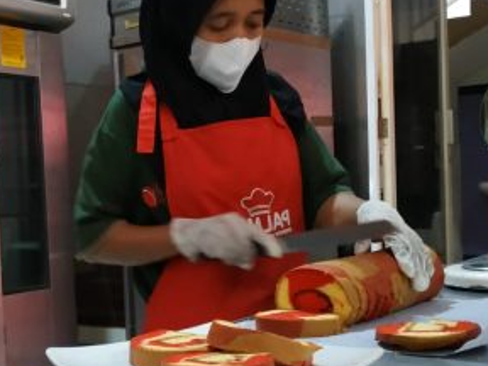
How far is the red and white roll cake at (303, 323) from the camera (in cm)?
146.2
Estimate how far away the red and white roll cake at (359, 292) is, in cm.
165.3
